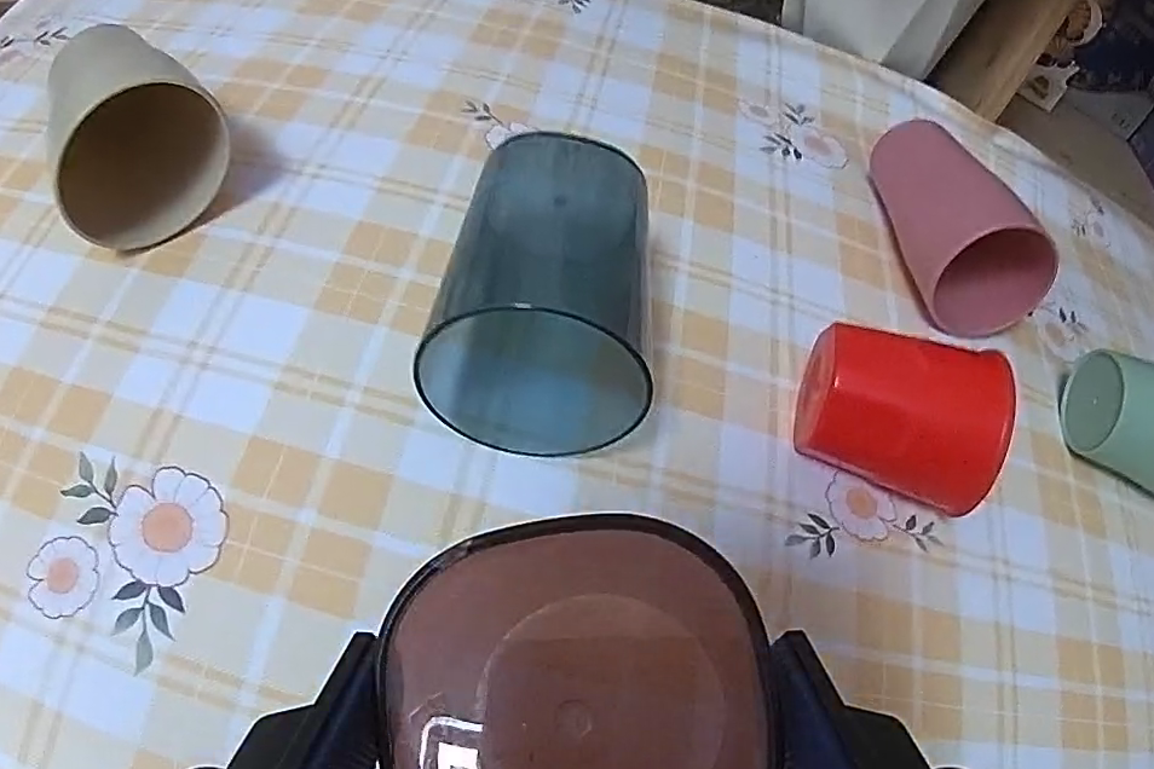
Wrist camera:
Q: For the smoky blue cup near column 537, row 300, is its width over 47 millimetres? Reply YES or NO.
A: YES.
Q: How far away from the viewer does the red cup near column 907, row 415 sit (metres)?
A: 0.227 metres.
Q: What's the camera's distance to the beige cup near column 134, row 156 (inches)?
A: 9.7 inches.
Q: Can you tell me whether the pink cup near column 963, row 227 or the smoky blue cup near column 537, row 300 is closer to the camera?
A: The smoky blue cup.
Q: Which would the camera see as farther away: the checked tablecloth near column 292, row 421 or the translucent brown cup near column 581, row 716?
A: The checked tablecloth.
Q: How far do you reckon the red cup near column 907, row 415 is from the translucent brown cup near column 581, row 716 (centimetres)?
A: 17.1 centimetres.
